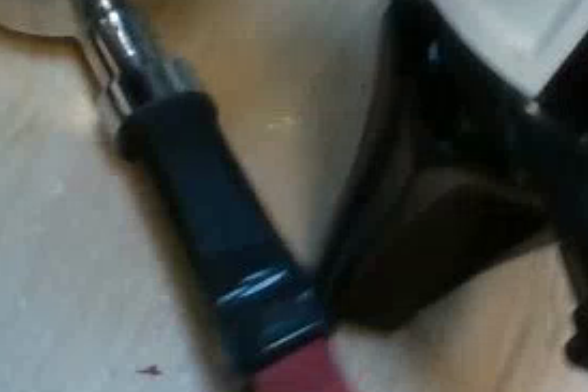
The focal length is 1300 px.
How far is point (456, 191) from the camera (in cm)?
26.8
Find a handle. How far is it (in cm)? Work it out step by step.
Location: (269, 309)
Opposite edges: (155, 101), (286, 352)
Size in pixels = √((286 - 155)² + (352 - 101)²) = 283 px
Physical size ≈ 7.0 cm
Depth = focal length × physical size / size in pixels = 1300 × 7.0 / 283 = 32.2 cm
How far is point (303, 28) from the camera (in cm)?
36.3
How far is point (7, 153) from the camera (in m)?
0.33
